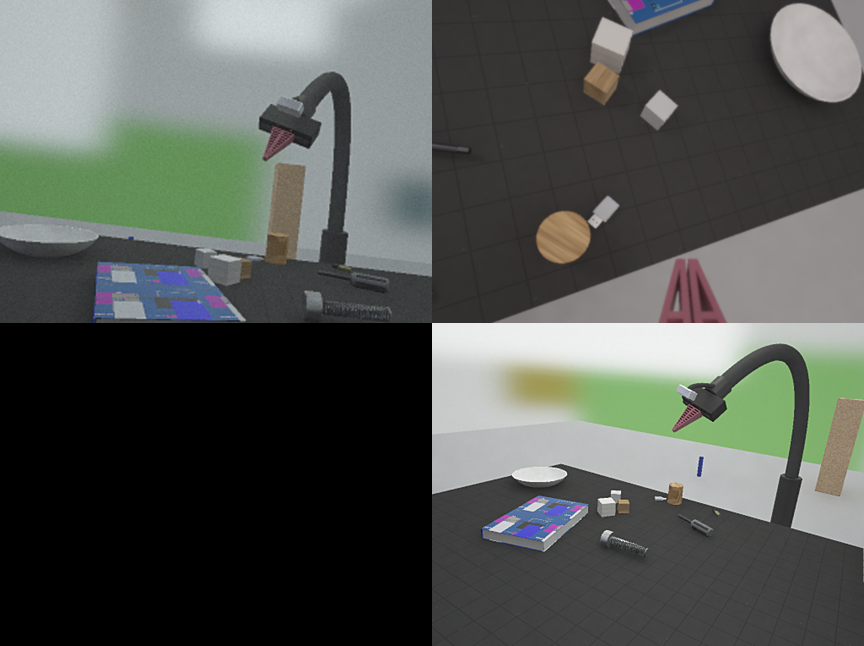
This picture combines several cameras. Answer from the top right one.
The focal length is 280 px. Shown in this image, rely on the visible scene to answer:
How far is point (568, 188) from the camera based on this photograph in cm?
32.3

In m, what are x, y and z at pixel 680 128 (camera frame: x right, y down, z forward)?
(0.045, -0.046, 0.382)

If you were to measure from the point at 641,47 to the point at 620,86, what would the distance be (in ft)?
0.240

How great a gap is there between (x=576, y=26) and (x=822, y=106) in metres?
0.411

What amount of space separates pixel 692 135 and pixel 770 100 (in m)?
0.157

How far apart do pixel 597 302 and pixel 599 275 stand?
672 millimetres

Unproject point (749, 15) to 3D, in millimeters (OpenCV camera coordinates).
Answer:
(174, -249, 475)

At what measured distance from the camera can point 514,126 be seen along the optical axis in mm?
328

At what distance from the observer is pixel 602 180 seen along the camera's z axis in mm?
335

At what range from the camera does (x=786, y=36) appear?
475 mm

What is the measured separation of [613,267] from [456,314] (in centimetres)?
15.3

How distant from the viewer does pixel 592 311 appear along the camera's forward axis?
0.869 m

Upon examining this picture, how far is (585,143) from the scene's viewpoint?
1.125ft

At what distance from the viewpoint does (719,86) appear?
0.419 m

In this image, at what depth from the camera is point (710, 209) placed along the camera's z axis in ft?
1.179

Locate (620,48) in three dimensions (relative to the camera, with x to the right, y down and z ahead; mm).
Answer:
(-33, -137, 346)

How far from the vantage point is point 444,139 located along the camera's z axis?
1.007ft
